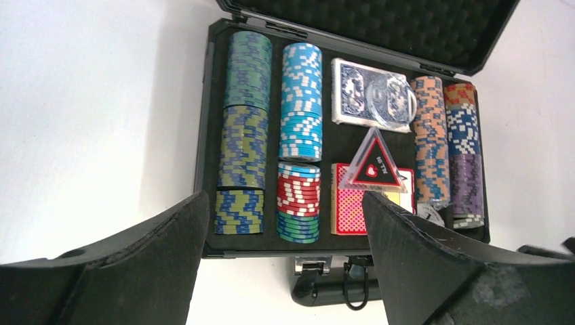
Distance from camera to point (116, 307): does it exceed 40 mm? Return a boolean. True
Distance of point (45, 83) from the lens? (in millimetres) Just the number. 248
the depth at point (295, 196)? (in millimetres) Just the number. 245
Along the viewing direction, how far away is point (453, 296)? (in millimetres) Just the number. 68
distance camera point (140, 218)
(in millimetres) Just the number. 258
